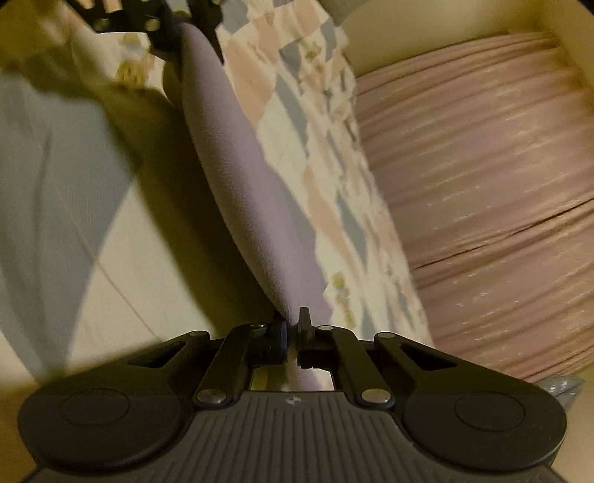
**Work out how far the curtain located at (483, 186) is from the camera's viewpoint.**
Roughly 1.5 metres.

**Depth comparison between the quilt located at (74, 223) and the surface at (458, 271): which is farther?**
The surface at (458, 271).

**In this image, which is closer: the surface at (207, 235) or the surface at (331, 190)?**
The surface at (207, 235), I think.

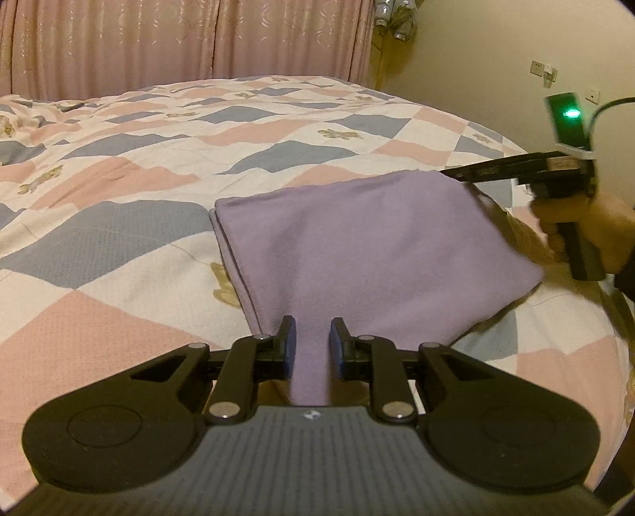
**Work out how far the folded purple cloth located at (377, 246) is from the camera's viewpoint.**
Roughly 0.2 metres.

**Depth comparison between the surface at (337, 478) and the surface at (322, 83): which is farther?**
The surface at (322, 83).

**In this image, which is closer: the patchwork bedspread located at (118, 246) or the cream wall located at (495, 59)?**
The patchwork bedspread, I think.

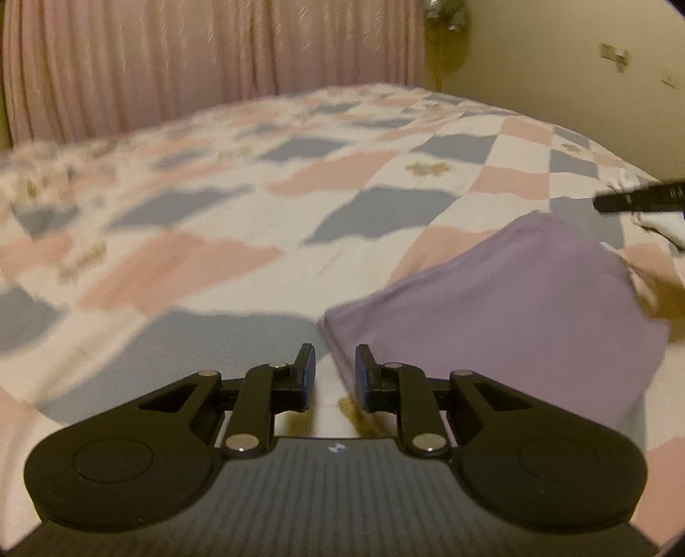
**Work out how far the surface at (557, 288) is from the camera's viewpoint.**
Roughly 0.2 metres.

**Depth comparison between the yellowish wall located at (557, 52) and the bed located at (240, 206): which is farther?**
The yellowish wall.

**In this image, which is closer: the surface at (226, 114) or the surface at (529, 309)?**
The surface at (529, 309), I think.

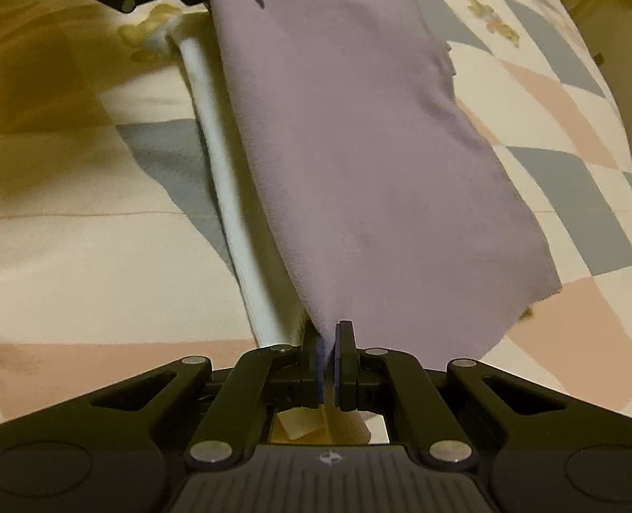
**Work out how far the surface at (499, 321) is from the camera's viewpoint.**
Roughly 0.2 metres.

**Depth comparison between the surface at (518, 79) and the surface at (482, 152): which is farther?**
The surface at (518, 79).

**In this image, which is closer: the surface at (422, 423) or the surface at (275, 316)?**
The surface at (422, 423), I think.

